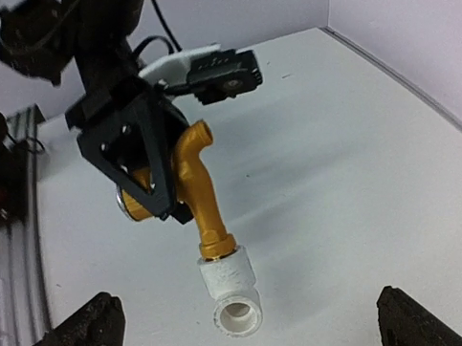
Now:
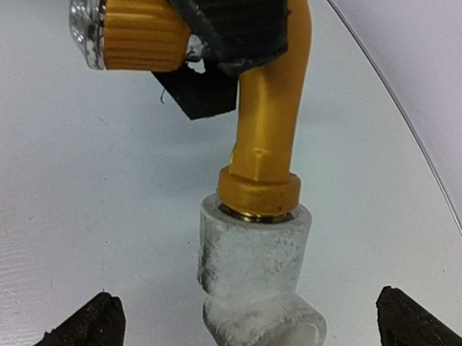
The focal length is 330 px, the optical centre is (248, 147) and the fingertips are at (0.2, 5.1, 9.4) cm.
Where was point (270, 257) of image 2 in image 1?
[216, 274]
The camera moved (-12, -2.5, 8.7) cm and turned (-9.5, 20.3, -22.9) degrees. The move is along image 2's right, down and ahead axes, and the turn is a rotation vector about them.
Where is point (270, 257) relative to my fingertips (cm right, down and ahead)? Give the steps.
Match in image 1: (216, 274)
Lens distortion: small
With the camera's turn undone = (216, 274) rotated by (9.5, -20.3, 22.9) degrees = (54, 179)
Disparity in x = 54 - 270 = -216 px
Pixels from centre = 54 - 248 = -194 px
Depth = (focal length * move right - pixels from centre * move ahead) / disparity = (330 * (-12) - (-194) * 8.7) / (-216) = (-3960 - (-1687.8)) / (-216) = -2272.2 / (-216) = 10.5 cm
Right of the camera = (x - centre x) * depth / focal length = (270 - 248) * 10.5 / 330 = 0.7 cm
Down from the camera = (y - centre y) * depth / focal length = (257 - 147) * 10.5 / 330 = 3.5 cm
Offset = (right, down, depth) - fingertips = (0.7, 3.5, 10.5) - (0.2, 5.1, 9.4) = (0.5, -1.6, 1.1) cm
Between the fingers? no
